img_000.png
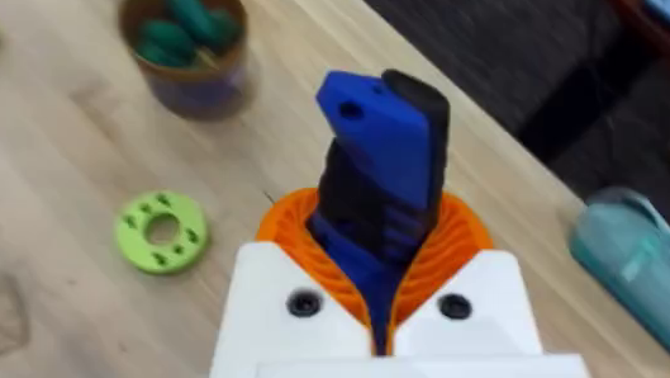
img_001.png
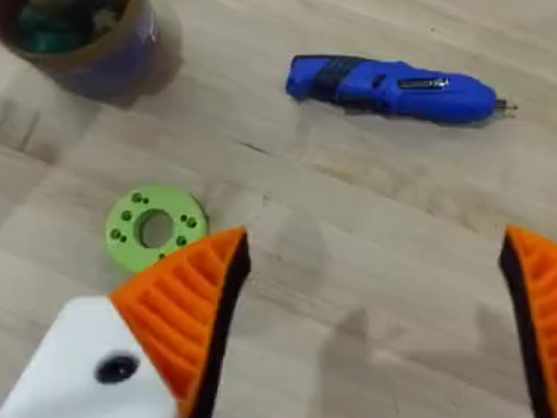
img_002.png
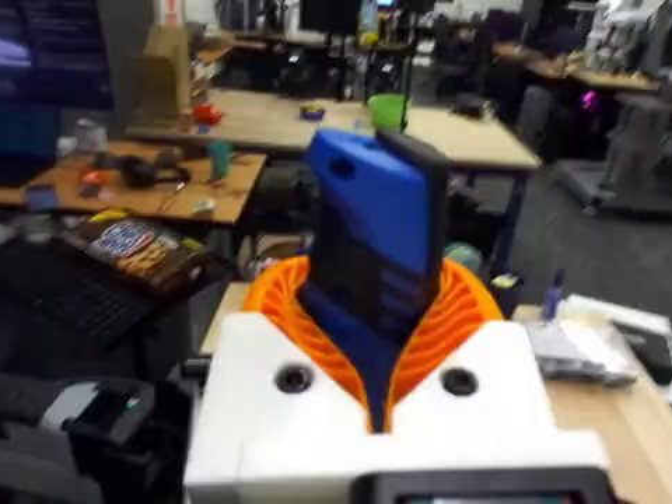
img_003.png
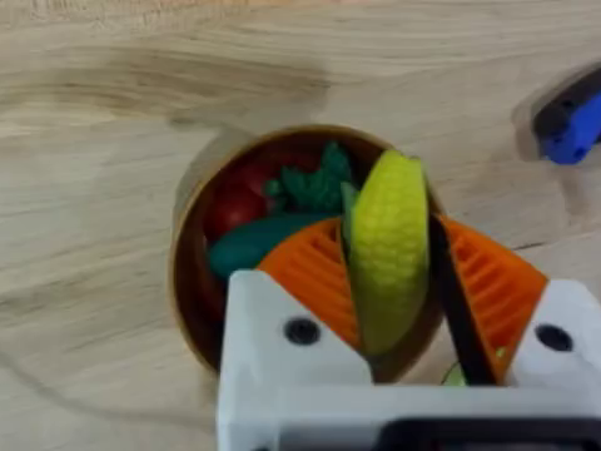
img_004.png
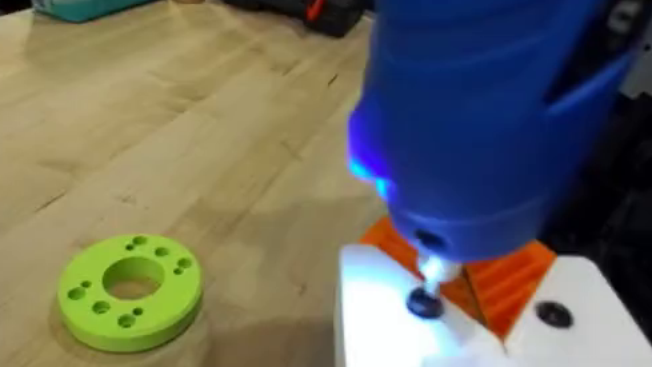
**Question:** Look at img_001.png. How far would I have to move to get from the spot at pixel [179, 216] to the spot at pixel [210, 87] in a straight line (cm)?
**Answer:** 14.6

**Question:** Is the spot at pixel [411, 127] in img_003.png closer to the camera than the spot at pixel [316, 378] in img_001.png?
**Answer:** yes

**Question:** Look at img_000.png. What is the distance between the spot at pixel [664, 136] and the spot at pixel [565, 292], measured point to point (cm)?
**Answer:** 199.0

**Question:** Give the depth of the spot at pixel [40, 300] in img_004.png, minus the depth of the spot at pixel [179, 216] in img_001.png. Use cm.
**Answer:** -21.4

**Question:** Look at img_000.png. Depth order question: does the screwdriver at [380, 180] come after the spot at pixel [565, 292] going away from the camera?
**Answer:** no

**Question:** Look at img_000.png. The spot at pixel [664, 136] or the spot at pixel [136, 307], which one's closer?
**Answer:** spot at pixel [136, 307]

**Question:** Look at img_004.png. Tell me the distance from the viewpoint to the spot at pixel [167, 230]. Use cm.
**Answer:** 39.0

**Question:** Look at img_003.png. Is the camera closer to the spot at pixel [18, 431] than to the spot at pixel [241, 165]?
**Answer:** no

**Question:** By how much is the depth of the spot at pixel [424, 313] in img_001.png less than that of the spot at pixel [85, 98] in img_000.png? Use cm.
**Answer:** 7.6

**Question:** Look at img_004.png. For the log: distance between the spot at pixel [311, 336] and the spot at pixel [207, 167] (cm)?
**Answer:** 20.7

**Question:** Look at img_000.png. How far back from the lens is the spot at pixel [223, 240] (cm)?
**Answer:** 53.5

